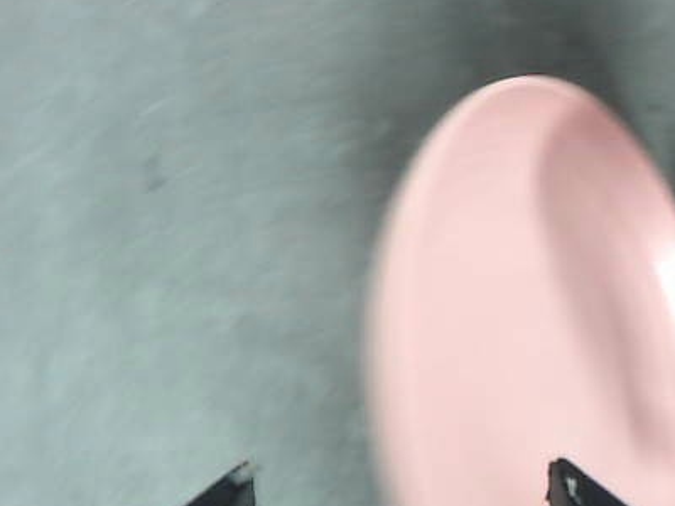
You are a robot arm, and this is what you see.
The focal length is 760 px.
Operator: Give the depth of the surface at (674, 272) relative to the camera.
Robot: 29.1 cm.
Operator: Report the point-to-point distance between the surface at (674, 272) and the surface at (51, 51).
Robot: 31.2 cm.
Operator: Is the surface at (660, 306) nearer to the point the photo was taken from than the surface at (336, 334)?
Robot: Yes.
Operator: Check which of the surface at (51, 51) and the surface at (574, 355) is farther from the camera.
Robot: The surface at (51, 51).
Operator: From this vantage point, how far off is the surface at (400, 164)?
Robot: 35.7 cm.
